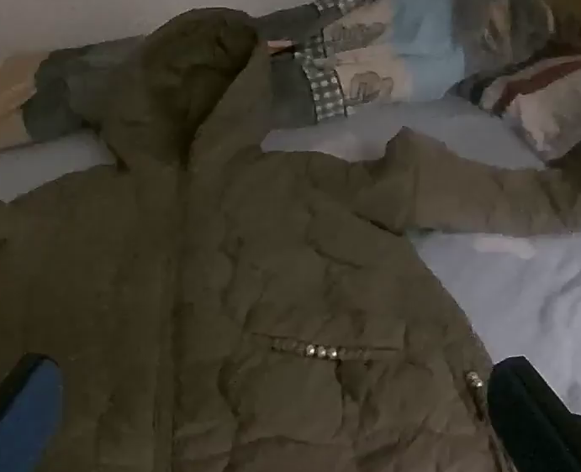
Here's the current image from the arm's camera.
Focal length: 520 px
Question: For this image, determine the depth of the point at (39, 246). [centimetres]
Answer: 56.8 cm

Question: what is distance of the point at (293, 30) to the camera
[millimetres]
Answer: 1002 mm

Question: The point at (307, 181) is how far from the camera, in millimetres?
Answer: 706 mm

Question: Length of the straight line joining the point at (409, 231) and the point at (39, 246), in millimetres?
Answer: 449 mm

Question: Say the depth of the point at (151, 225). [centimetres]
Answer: 61.5 cm

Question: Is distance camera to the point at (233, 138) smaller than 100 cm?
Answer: yes

